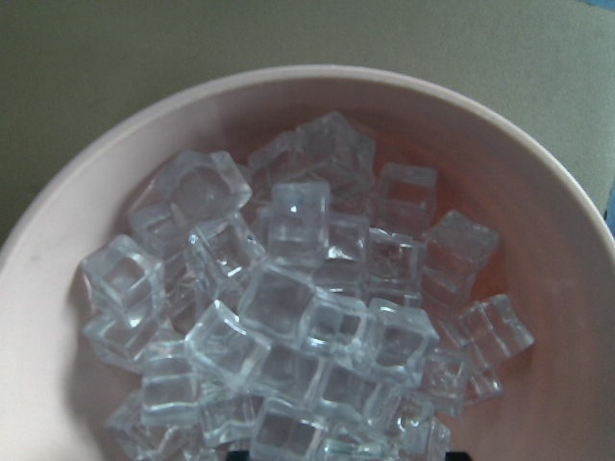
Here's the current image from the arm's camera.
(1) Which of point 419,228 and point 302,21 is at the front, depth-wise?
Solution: point 419,228
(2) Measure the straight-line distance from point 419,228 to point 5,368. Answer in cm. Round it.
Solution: roughly 15 centimetres
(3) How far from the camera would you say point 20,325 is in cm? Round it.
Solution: roughly 13 centimetres
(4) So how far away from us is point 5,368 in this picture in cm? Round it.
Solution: roughly 13 centimetres
